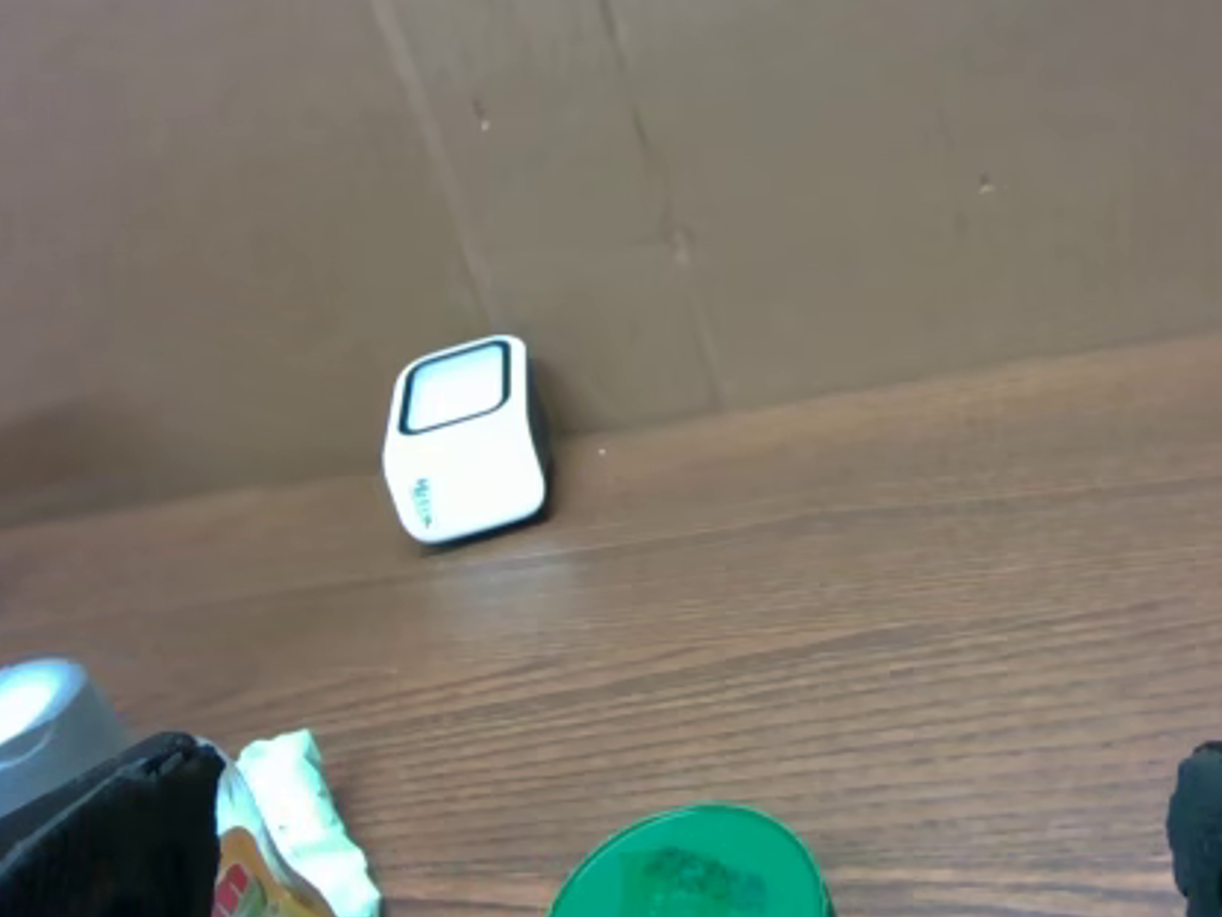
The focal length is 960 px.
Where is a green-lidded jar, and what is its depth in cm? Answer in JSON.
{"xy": [697, 894], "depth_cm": 20.9}
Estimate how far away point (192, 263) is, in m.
0.698
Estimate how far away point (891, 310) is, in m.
0.608
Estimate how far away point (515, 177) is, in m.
0.616
